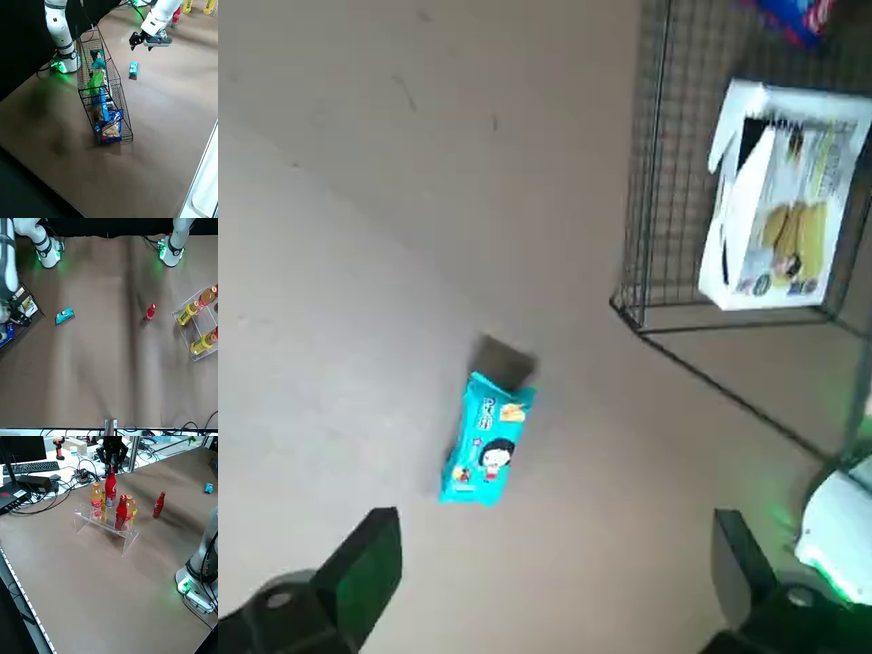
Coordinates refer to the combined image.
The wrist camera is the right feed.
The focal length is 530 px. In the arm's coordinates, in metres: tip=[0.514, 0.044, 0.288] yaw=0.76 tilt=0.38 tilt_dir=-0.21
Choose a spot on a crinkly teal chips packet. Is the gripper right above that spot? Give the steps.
Crinkly teal chips packet: pixel (487, 439)
Going straight down, the gripper lands at: (499, 258)
Offset right in the image ~ -0.023 m
Offset up in the image ~ -0.136 m
Image right, in the arm's axes = (cos(yaw), sin(yaw)) = (cos(0.76), sin(0.76)) = (0.725, 0.689)
Image up, in the arm's axes = (-sin(yaw), cos(yaw)) = (-0.689, 0.725)
Move = offset right * image right + offset up * image up = -0.023 * (0.725, 0.689) + (-0.136) * (-0.689, 0.725) = (0.077, -0.114) m
New position = tip + move = (0.514, 0.044) + (0.077, -0.114) = (0.591, -0.070) m
Distance to move = sqrt(0.077**2 + (-0.114)**2) = 0.138 m
Lined up (within 0.02 m)? 0.138 >= 0.02, so no
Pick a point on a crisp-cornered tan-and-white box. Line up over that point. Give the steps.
Crisp-cornered tan-and-white box: pixel (793, 206)
Going straight down, the gripper lands at: (499, 258)
Offset right in the image ~ 0.208 m
Offset up in the image ~ 0.039 m
Image right, in the arm's axes = (cos(yaw), sin(yaw)) = (cos(0.76), sin(0.76)) = (0.725, 0.689)
Image up, in the arm's axes = (-sin(yaw), cos(yaw)) = (-0.689, 0.725)
Move = offset right * image right + offset up * image up = 0.208 * (0.725, 0.689) + 0.039 * (-0.689, 0.725) = (0.124, 0.172) m
New position = tip + move = (0.514, 0.044) + (0.124, 0.172) = (0.638, 0.216) m
Distance to move = sqrt(0.124**2 + 0.172**2) = 0.212 m
Lined up to begin with (within 0.02 m)? 0.212 >= 0.02, so no
